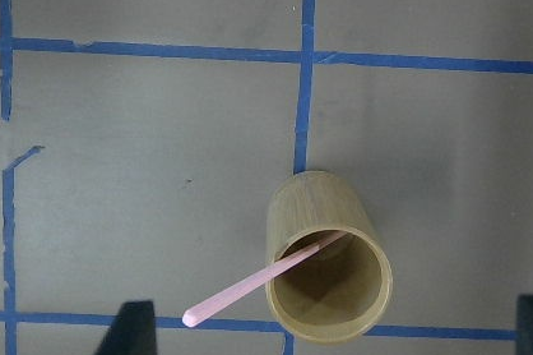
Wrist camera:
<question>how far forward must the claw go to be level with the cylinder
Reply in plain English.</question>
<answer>26.5 cm along the approach axis.</answer>
